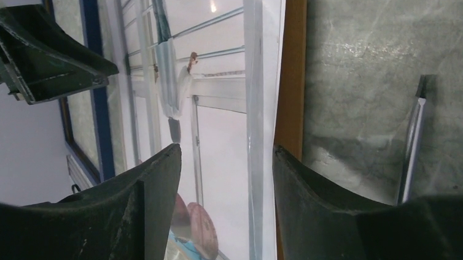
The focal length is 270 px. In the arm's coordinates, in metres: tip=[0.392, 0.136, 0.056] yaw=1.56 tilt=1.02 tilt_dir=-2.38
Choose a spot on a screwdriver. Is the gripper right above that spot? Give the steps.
Screwdriver: at (414, 137)
Going straight down, the gripper lands at: (267, 138)
Gap right in the picture ≈ 0.078 m
Gap up in the picture ≈ 0.017 m
Picture right, in the arm's axes = (cos(yaw), sin(yaw)) = (cos(1.56), sin(1.56)) = (0.011, 1.000)
Picture up, in the arm's axes = (-sin(yaw), cos(yaw)) = (-1.000, 0.011)
Move = gap right × picture right + gap up × picture up = 0.078 × (0.011, 1.000) + 0.017 × (-1.000, 0.011) = (-0.016, 0.078) m
New position = tip + move = (0.392, 0.136) + (-0.016, 0.078) = (0.376, 0.214) m
Length of the move = √((-0.016)² + 0.078²) = 0.080 m
Lined up (within 0.02 m)? 0.080 ≥ 0.02, so no
